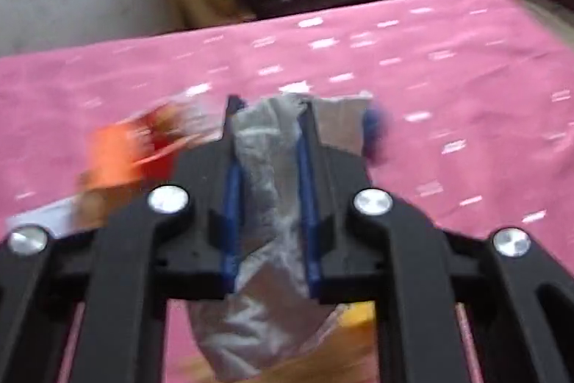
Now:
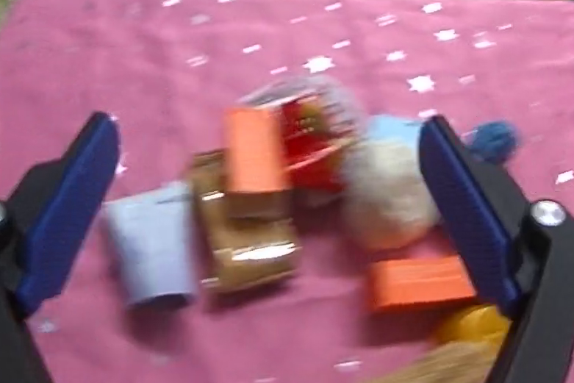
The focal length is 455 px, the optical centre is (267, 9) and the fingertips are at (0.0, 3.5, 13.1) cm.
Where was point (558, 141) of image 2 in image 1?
[447, 114]
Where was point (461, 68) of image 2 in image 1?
[339, 68]
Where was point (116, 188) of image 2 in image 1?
[20, 208]
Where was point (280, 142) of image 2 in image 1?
[133, 146]
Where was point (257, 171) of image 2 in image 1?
[111, 170]
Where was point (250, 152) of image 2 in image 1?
[107, 157]
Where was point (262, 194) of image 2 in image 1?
[116, 187]
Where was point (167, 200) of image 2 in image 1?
[53, 208]
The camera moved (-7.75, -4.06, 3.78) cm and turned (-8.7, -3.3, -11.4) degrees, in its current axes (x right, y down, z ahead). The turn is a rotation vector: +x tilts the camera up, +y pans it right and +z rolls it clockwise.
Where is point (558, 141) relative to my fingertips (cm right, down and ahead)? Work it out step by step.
Same point in image 1: (447, 114)
Lens distortion: too large to triangulate
Depth ≈ 27.5 cm
Right of the camera ≈ 21.5 cm
Down from the camera ≈ 9.7 cm
From the fingertips = (right, down, depth) - fingertips = (21.5, 9.7, 27.5) - (0.0, 3.5, 13.1) = (21.5, 6.2, 14.4) cm
Between the fingers? no
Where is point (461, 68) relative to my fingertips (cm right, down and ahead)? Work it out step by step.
Same point in image 1: (339, 68)
Lens distortion: too large to triangulate
Depth ≈ 33.2 cm
Right of the camera ≈ 15.3 cm
Down from the camera ≈ 4.6 cm
From the fingertips = (right, down, depth) - fingertips = (15.3, 4.6, 33.2) - (0.0, 3.5, 13.1) = (15.3, 1.1, 20.1) cm
Between the fingers? no
